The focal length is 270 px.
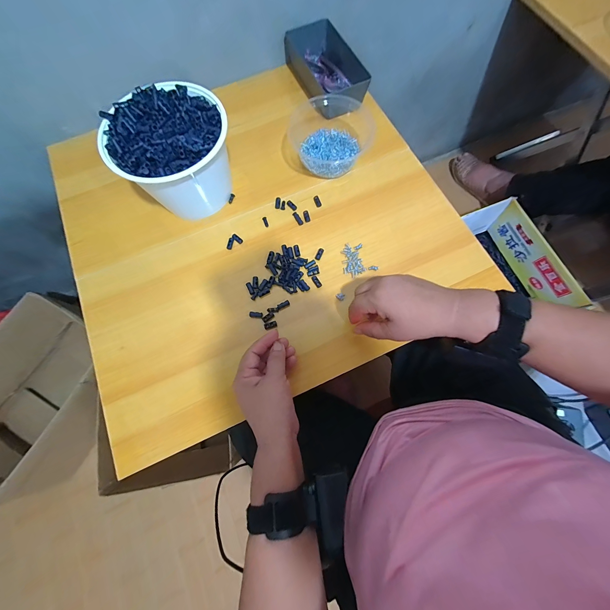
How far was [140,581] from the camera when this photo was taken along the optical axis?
2.385ft

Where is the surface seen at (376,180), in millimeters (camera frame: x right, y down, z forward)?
(125, -216, 466)

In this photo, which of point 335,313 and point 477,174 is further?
point 477,174

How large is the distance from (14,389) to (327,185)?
1.095m

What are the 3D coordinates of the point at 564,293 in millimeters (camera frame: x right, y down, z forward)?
(756, -33, 782)

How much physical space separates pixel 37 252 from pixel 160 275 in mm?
539

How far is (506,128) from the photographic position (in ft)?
3.632

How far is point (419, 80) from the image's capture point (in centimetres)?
72.2

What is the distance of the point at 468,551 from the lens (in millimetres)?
202

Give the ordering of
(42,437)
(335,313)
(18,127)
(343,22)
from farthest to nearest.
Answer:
(42,437)
(343,22)
(18,127)
(335,313)

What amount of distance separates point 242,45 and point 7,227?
653mm

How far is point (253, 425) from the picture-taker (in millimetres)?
295

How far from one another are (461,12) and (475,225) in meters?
0.559

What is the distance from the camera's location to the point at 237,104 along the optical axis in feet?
1.658

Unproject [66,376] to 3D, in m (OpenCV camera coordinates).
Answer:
(-0.762, 0.229, 0.856)

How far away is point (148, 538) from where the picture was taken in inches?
29.95

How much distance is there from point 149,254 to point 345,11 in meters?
0.584

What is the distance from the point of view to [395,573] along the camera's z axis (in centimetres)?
22.4

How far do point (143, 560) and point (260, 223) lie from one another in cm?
96.9

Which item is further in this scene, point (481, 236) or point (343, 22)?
point (481, 236)

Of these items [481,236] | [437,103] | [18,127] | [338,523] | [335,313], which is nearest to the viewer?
[338,523]

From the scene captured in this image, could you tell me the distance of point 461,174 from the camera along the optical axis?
1.017 meters

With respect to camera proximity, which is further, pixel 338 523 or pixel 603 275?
pixel 603 275
